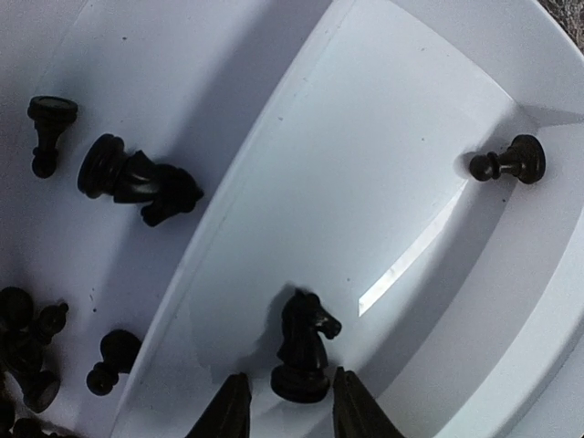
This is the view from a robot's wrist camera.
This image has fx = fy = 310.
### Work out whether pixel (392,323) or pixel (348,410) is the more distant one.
pixel (392,323)

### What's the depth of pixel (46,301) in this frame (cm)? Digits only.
8.7

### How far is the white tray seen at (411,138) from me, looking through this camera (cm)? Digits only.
8.3

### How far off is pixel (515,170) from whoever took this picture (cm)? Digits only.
7.7

